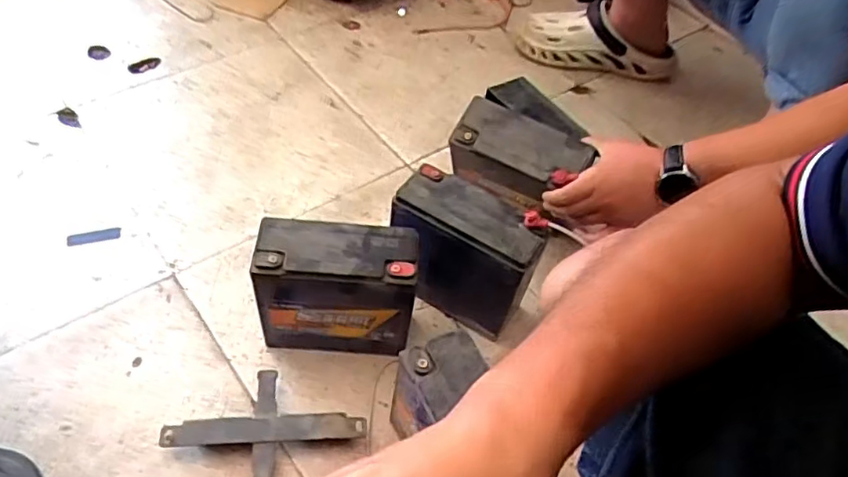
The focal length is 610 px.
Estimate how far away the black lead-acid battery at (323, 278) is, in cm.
73.2
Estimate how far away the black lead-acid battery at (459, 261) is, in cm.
77.5
